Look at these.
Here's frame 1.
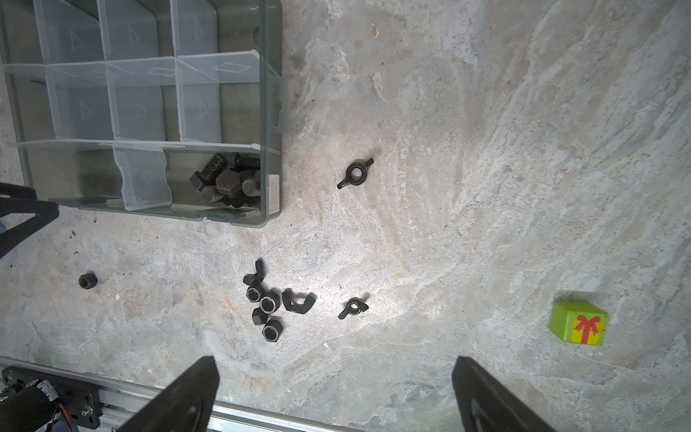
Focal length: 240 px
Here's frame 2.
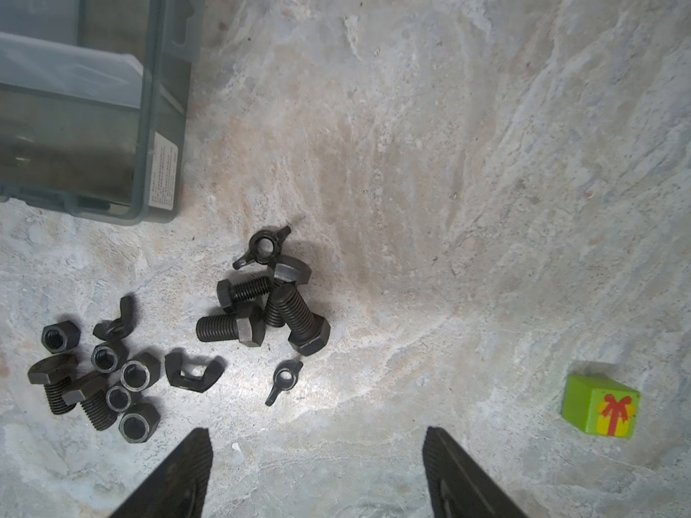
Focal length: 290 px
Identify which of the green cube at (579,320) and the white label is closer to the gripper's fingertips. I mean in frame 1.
The white label
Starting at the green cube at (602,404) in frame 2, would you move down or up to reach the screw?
Up
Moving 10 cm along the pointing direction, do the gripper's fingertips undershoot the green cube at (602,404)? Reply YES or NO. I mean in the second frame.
NO
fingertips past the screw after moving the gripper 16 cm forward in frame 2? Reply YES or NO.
YES
